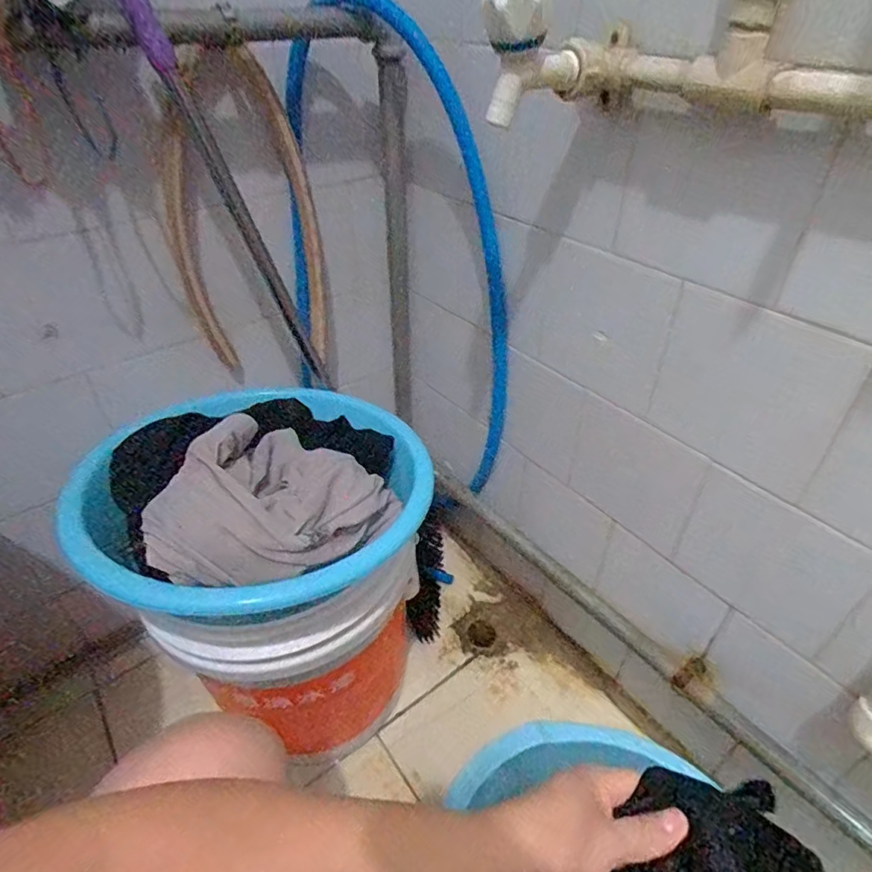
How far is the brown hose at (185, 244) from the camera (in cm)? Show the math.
Edge pixels: (179, 48), (238, 369)
Real span ~ 38.2 cm
Span in the image = sqrt((238 - 179)**2 + (369 - 48)**2) = 326 px
Focal length ~ 540 px
Distance from the camera = focal length * real span / span in the image = 540 * 38.2 / 326 = 63.3 cm
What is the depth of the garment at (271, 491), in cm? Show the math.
Edge pixels: (143, 509), (401, 509)
Real span ~ 22.3 cm
Span in the image = 401 - 143 = 258 px
Distance from the camera = focal length * real span / span in the image = 540 * 22.3 / 258 = 46.7 cm
